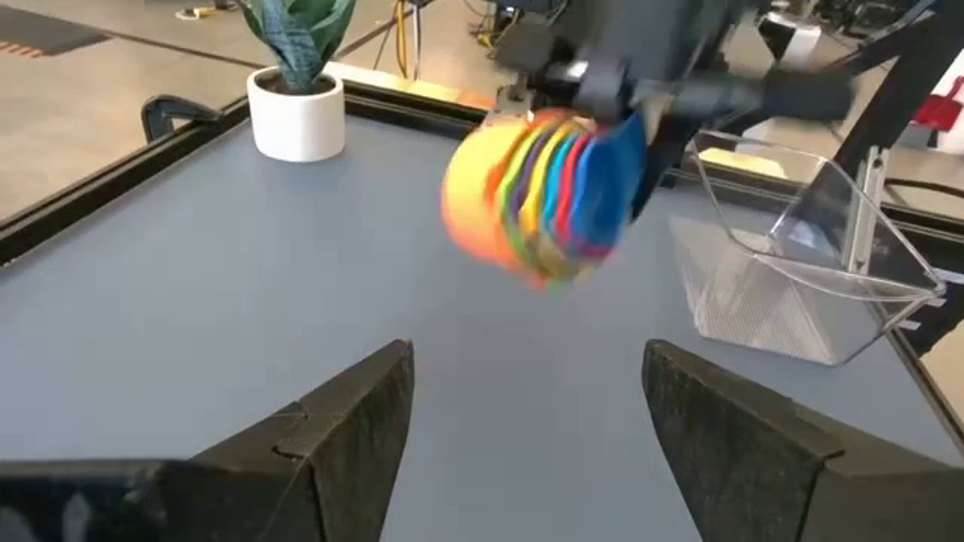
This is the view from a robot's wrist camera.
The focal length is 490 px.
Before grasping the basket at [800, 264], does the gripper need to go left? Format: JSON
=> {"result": false}
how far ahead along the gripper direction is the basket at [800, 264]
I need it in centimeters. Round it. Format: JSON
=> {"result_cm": 22}
